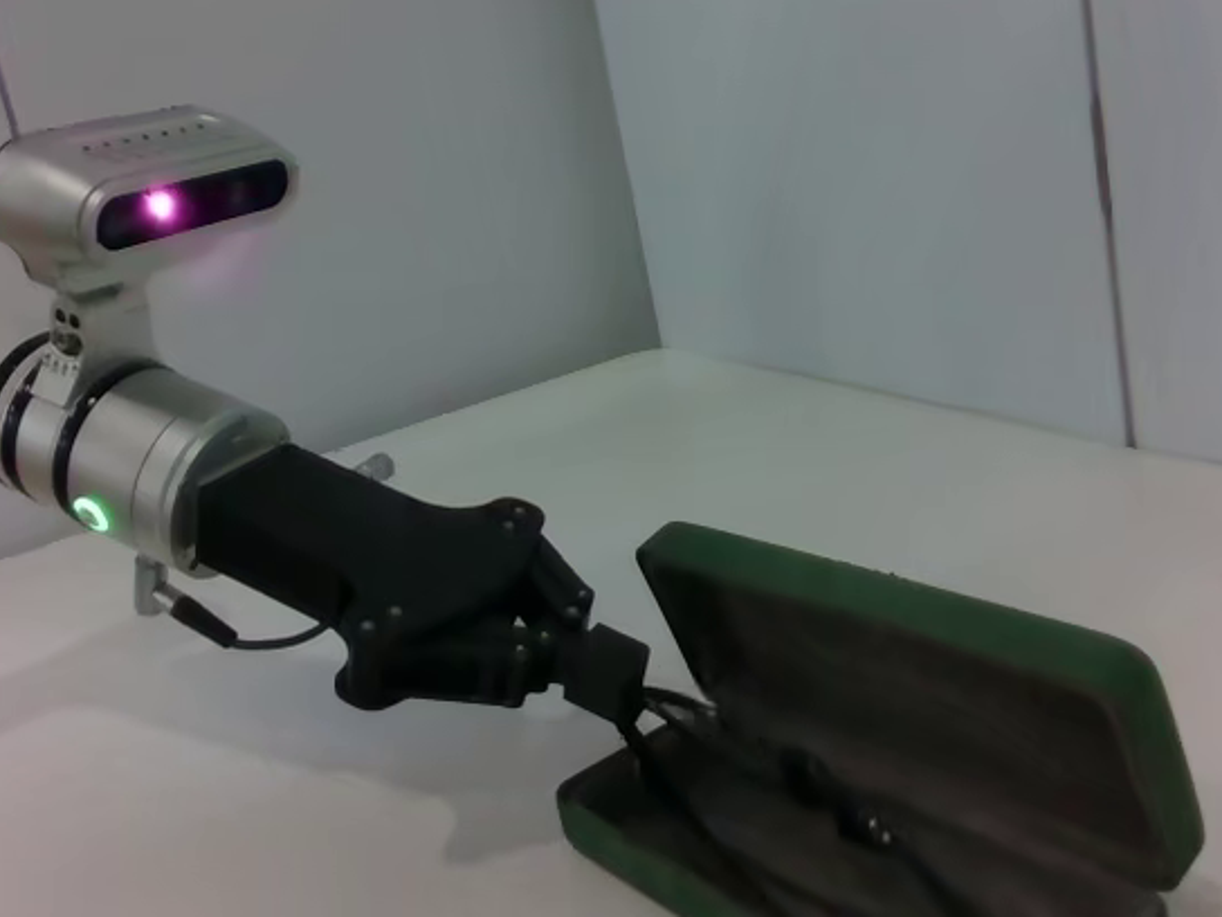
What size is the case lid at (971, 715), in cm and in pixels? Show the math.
Actual size ≈ 15.0 cm
Edge pixels: (671, 626), (1190, 780)
Apparent size = √((1190 − 671)² + (780 − 626)²) = 541 px
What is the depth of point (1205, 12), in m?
0.51
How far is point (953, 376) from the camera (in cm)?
69.6
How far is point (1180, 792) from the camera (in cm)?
30.3
